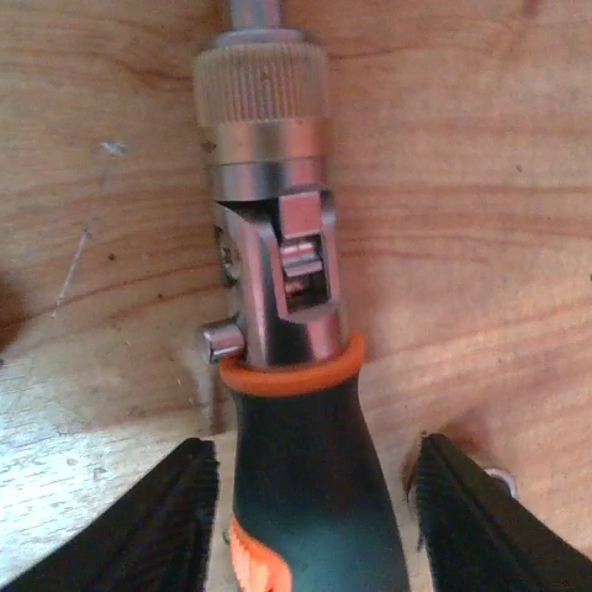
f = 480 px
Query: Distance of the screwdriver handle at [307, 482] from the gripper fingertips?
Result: Estimated at 0.5 inches.
